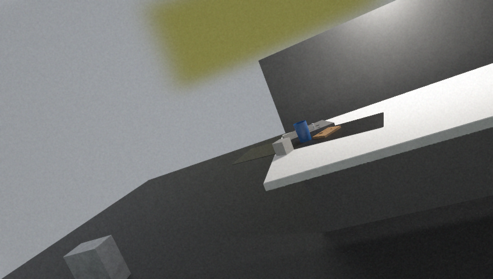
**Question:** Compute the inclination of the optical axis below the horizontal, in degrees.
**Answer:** About 8 deg

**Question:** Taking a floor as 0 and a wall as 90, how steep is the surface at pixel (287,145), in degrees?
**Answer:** About 90 deg

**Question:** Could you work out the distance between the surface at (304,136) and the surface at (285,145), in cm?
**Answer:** About 12cm

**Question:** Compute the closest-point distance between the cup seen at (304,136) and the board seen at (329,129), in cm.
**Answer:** About 1cm

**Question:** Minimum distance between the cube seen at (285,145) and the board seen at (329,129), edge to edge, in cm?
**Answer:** About 10cm

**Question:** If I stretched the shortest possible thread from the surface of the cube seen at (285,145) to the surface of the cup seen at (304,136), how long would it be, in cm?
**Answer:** About 7cm

